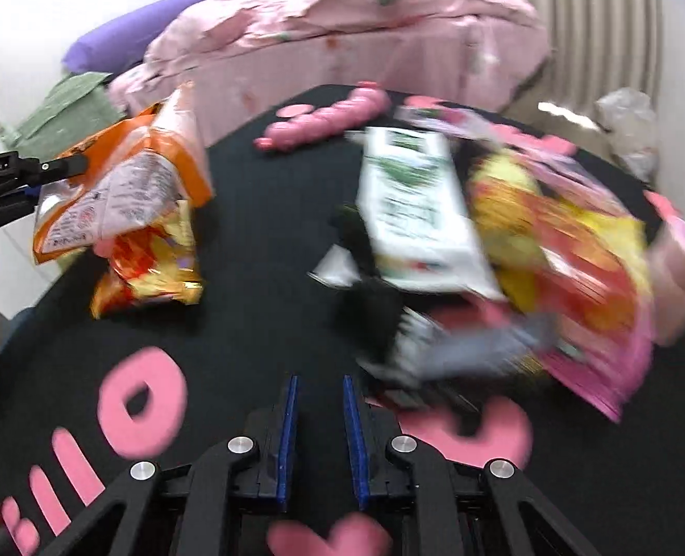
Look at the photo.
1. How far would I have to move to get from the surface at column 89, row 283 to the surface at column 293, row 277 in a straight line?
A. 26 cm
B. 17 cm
B
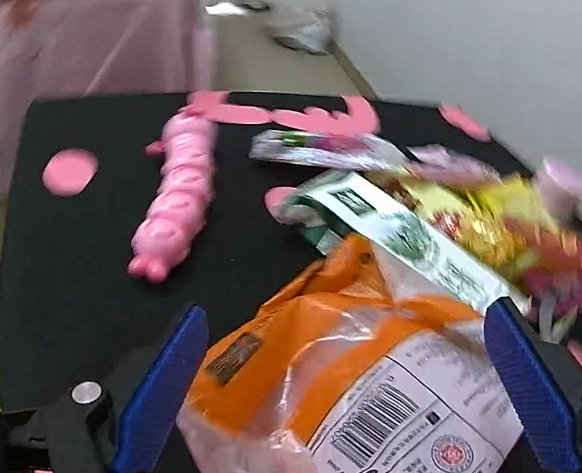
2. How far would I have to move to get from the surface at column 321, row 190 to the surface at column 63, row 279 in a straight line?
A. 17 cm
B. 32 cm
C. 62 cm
A
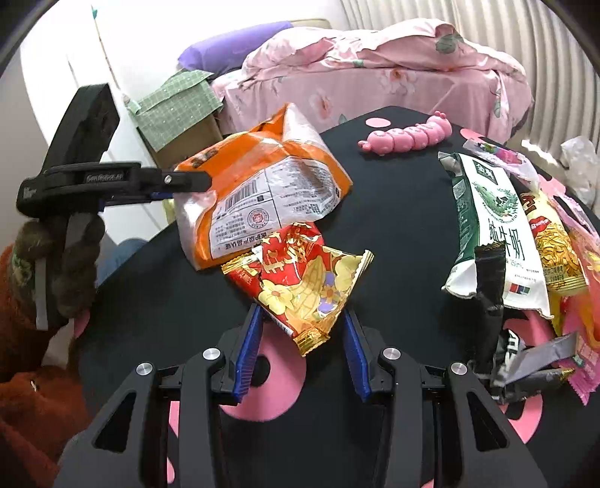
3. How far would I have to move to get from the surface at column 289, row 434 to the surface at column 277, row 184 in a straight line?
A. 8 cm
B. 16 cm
B
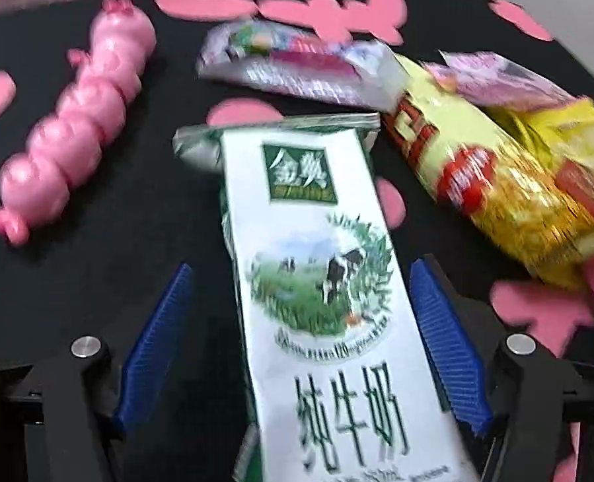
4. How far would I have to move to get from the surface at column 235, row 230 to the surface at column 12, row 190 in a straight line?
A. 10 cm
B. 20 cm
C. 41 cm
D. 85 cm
A
